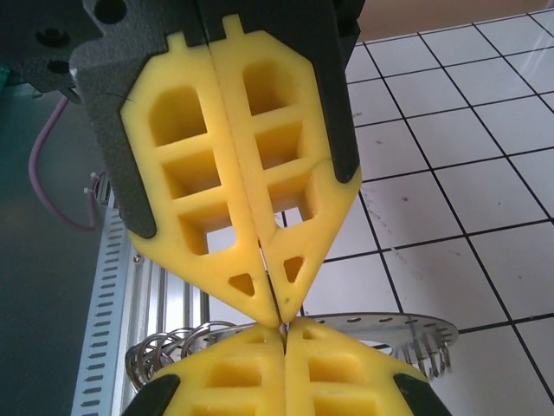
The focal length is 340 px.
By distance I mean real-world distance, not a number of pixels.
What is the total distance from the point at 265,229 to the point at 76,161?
53.8 centimetres

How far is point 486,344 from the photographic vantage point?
32.4 centimetres

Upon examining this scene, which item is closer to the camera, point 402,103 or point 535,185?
point 535,185

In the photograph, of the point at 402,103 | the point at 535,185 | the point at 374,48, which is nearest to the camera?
the point at 535,185

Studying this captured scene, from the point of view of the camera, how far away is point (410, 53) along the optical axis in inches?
22.96

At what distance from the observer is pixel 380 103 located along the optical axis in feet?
1.71

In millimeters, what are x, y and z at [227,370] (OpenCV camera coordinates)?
(-10, 33, 71)

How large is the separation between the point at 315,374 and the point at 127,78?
6.9cm

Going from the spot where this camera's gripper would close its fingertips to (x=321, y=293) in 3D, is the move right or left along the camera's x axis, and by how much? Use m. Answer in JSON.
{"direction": "right", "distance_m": 0.046}

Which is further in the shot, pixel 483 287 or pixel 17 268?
pixel 17 268

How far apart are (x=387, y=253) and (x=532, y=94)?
0.36 metres

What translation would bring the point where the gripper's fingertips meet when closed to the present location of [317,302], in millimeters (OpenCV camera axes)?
(41, 62, 269)

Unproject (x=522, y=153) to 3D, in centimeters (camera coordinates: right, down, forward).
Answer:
(32.2, -7.6, 44.4)

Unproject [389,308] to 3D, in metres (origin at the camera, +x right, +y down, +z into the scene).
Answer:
(0.116, 0.100, 0.352)

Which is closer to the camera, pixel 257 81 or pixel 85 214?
pixel 257 81

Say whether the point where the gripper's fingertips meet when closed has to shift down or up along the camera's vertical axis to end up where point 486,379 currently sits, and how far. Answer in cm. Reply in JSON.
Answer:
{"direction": "down", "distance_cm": 11.8}

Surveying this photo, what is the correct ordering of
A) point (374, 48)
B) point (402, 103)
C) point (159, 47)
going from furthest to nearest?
point (374, 48)
point (402, 103)
point (159, 47)

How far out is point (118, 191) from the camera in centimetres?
6.8

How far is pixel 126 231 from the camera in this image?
43.5 cm

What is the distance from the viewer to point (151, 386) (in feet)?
0.20

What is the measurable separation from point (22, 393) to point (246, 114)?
0.42 metres

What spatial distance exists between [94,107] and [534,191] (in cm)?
49.0

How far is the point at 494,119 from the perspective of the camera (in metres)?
0.48

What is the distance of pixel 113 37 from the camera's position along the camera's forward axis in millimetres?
63

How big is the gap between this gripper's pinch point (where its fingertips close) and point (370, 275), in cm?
30.0

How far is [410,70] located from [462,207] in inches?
10.66

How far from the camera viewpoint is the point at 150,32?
6.4cm
